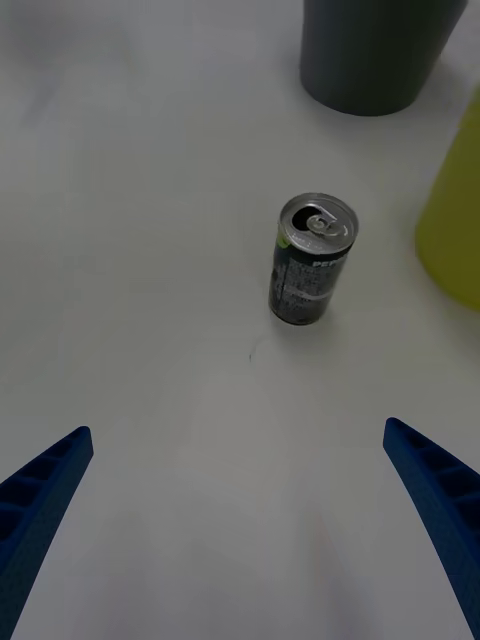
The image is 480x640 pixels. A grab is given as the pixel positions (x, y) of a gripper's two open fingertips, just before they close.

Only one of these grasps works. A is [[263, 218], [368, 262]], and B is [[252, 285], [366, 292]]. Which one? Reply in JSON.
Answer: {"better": "A", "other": "slips"}

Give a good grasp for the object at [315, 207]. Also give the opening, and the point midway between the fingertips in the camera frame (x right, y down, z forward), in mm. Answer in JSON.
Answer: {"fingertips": [[260, 234], [359, 265]], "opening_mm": 74, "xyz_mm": [53, -53, 282]}

